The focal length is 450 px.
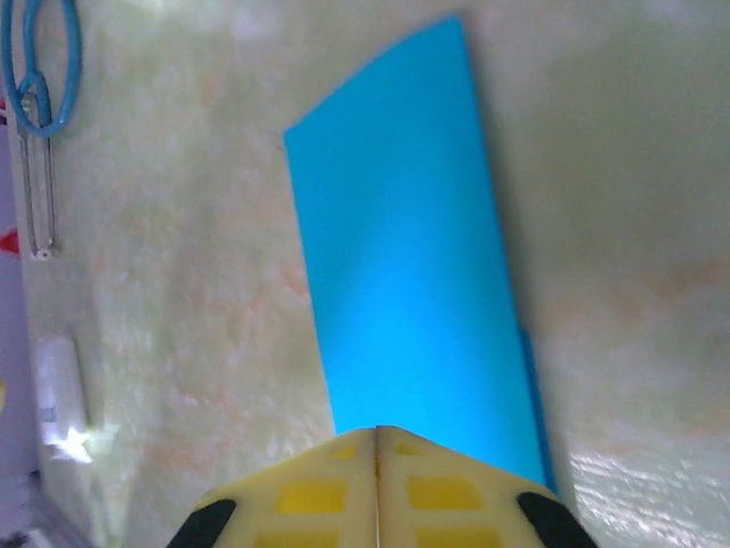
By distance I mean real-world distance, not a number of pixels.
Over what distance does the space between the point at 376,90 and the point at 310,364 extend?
12.2 cm

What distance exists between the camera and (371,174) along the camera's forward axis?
0.556ft

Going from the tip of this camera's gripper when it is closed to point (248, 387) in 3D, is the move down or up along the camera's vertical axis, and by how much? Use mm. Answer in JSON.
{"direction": "down", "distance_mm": 25}

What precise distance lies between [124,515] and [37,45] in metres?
0.446

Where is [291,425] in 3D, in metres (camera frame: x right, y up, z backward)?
(-0.038, -0.074, -0.220)

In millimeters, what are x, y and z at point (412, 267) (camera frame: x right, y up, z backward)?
(16, 3, -162)

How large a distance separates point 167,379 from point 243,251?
0.433 ft

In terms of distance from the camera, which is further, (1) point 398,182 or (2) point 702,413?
(1) point 398,182

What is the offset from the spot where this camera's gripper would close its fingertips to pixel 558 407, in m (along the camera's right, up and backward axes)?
(0.056, -0.004, -0.042)

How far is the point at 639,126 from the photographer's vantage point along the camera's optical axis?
116 mm

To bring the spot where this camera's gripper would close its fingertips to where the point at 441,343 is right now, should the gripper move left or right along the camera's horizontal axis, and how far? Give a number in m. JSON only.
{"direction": "right", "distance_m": 0.024}

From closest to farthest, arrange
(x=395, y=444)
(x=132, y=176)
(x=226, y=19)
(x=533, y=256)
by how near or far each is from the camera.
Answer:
(x=395, y=444)
(x=533, y=256)
(x=226, y=19)
(x=132, y=176)

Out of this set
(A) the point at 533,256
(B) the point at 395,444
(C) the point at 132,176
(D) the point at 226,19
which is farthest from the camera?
(C) the point at 132,176

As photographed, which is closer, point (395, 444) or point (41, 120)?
point (395, 444)

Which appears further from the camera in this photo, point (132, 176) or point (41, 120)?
point (41, 120)

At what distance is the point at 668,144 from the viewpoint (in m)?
0.112

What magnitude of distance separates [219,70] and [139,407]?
254mm

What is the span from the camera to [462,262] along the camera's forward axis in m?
0.149

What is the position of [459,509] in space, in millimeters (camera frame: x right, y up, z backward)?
(13, -32, -61)

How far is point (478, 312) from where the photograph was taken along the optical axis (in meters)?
0.146

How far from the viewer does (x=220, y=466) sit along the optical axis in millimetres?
267

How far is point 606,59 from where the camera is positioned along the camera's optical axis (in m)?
0.120

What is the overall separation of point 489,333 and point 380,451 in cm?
7.7

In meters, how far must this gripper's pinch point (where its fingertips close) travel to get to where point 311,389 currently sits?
0.120

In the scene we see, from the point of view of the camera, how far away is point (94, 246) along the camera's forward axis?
375mm

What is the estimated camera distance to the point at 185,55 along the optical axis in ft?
0.842

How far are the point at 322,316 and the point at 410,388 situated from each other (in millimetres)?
53
